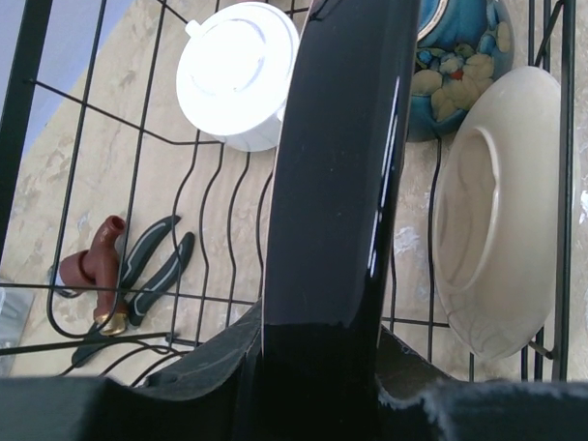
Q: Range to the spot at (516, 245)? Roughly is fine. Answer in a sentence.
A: Along the camera's viewing axis, the spot at (516, 245) is 6in out.
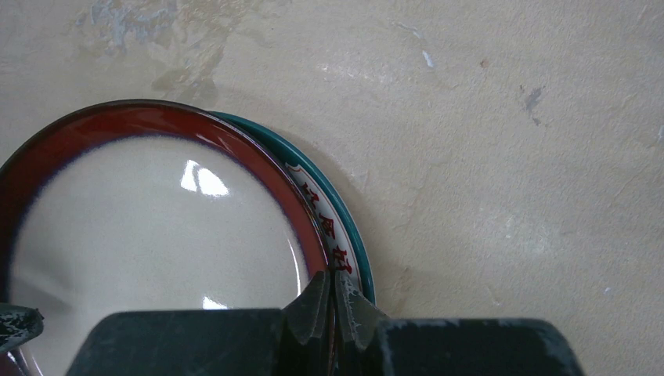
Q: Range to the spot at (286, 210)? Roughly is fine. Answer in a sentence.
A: Along the camera's viewing axis, the spot at (286, 210) is 6in out.
